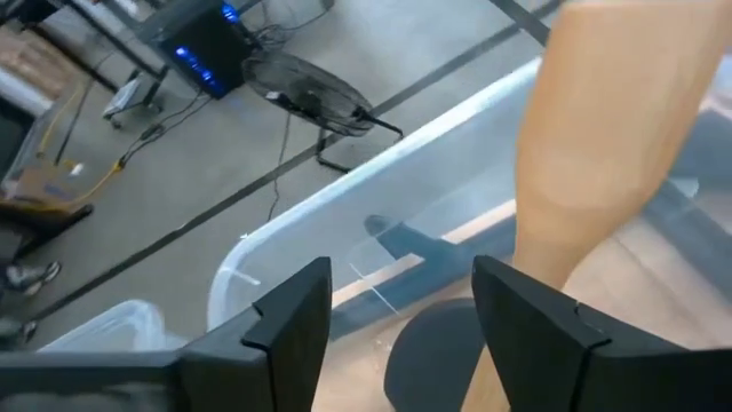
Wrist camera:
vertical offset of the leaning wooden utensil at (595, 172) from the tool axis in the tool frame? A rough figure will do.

Offset is 15 millimeters up.

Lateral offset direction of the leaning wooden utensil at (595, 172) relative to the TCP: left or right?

I'm going with right.

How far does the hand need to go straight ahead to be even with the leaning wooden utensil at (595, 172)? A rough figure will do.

Roughly 54 millimeters.

